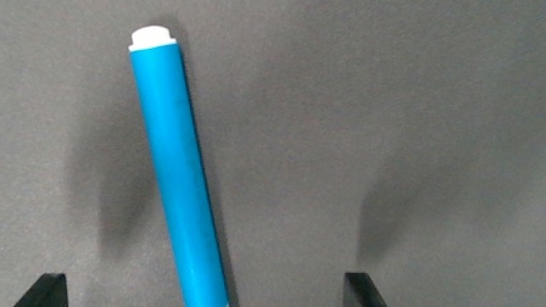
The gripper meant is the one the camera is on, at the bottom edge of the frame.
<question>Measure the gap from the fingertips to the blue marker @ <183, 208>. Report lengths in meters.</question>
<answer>It measures 0.03 m.</answer>
